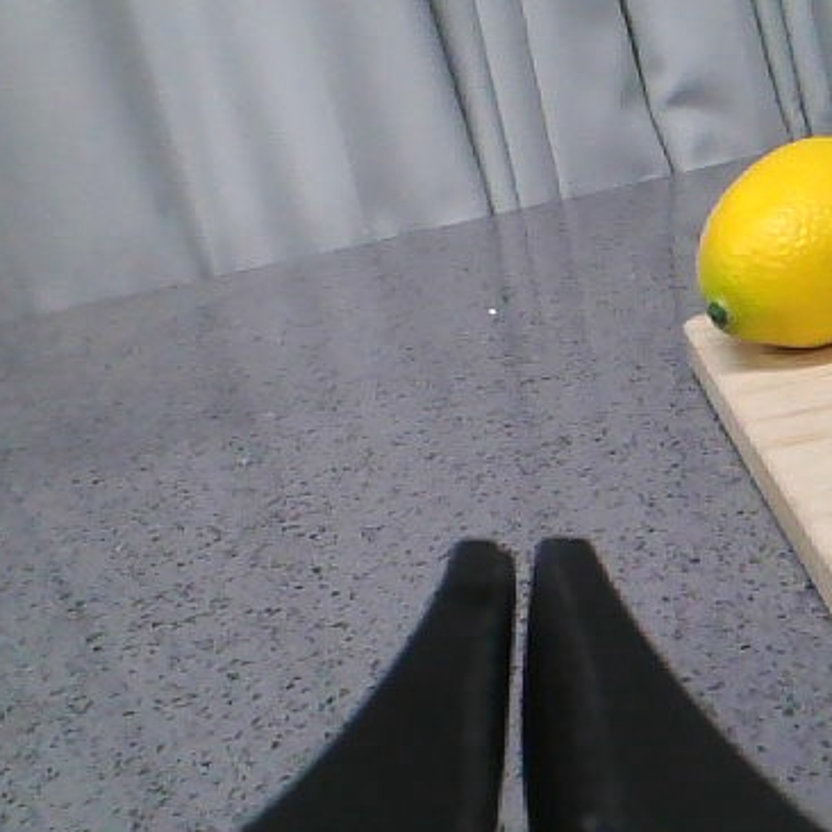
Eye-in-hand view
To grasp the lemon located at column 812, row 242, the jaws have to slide right.
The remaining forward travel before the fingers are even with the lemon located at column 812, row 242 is 24 centimeters.
